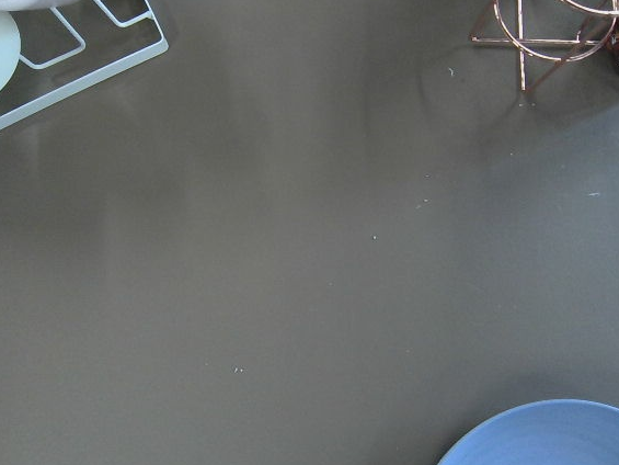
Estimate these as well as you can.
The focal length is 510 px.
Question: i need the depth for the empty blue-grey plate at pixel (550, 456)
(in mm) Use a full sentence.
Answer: The empty blue-grey plate at pixel (550, 456) has a depth from the camera of 358 millimetres.

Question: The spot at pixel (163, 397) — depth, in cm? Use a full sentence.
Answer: The depth of the spot at pixel (163, 397) is 36.6 centimetres.

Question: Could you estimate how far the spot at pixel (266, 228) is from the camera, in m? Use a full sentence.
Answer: The camera is separated from the spot at pixel (266, 228) by 0.387 metres.

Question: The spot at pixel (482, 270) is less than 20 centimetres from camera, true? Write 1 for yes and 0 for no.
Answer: 0

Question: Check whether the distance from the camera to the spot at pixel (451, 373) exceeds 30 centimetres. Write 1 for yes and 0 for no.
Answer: 1

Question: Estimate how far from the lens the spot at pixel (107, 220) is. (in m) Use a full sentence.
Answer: In camera coordinates, the spot at pixel (107, 220) has a depth of 0.386 metres.

